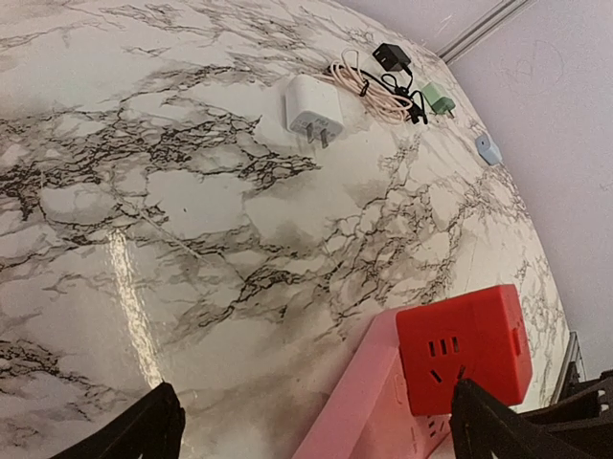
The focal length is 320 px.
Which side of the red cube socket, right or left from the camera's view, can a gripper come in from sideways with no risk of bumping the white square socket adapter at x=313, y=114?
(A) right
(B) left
A

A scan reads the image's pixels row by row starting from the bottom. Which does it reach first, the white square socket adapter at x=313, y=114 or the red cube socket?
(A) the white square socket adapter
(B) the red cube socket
B

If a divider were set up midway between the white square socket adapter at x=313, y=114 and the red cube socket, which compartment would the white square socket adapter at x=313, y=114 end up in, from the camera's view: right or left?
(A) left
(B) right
A

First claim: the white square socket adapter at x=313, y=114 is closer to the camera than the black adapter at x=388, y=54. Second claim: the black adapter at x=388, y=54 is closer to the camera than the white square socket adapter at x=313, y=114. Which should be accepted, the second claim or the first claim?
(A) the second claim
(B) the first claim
B

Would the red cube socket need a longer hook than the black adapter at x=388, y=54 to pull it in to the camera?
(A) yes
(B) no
B

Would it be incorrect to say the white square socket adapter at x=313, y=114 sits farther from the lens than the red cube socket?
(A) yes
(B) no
B

